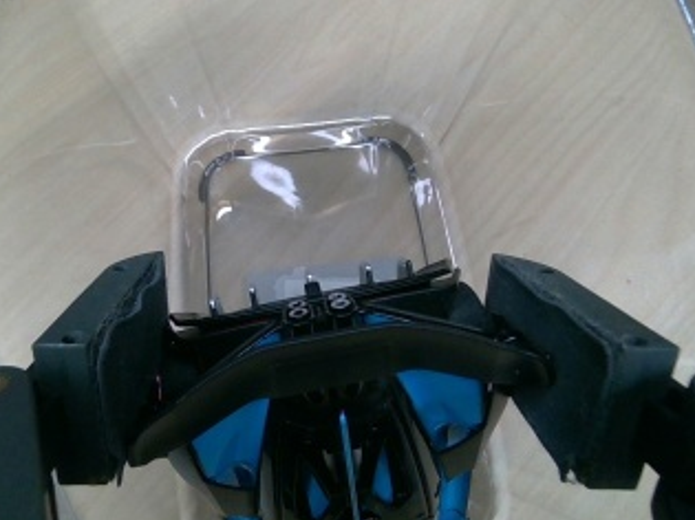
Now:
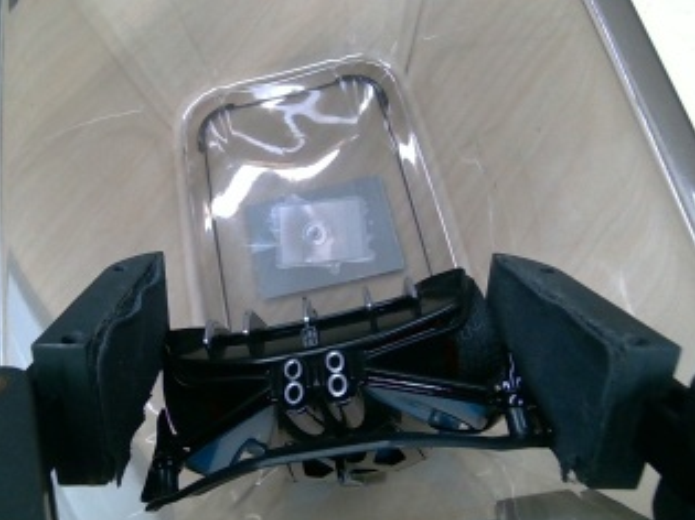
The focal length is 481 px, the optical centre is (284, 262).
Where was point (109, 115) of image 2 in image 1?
[100, 143]
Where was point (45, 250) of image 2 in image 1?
[8, 292]
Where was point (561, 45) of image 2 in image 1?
[604, 135]
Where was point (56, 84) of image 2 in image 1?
[43, 98]
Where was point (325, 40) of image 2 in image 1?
[352, 93]
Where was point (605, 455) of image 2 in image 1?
on the gripper
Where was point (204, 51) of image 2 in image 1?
[216, 85]
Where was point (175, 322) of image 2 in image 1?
hidden
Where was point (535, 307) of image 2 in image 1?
on the gripper
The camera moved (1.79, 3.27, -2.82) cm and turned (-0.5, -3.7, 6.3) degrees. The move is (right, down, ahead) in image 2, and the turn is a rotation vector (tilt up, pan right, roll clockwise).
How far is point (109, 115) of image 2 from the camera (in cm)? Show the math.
Same point in image 1: (100, 143)
Lens distortion: small
With the camera's turn undone = (100, 143) rotated by (0.5, 3.7, -6.3) degrees = (123, 160)
Disparity in y = 160 - 115 = 45 px
Pixels from centre = 160 - 262 = -102 px
Depth = (focal length · move down - pixels from centre · move ahead) / disparity = (481 · 3.27 - (-102) · (-2.82)) / 45 = (1572.87 - 287.64) / 45 = 1285.23 / 45 = 28.6 cm
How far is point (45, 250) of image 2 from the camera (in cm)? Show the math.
Same point in image 1: (8, 292)
Lens distortion: small
With the camera's turn undone = (8, 292) rotated by (0.5, 3.7, -6.3) degrees = (52, 314)
Disparity in y = 314 - 250 = 64 px
Pixels from centre = 314 - 262 = 52 px
Depth = (focal length · move down - pixels from centre · move ahead) / disparity = (481 · 3.27 - 52 · (-2.82)) / 64 = (1572.87 - (-146.64)) / 64 = 1719.51 / 64 = 26.9 cm
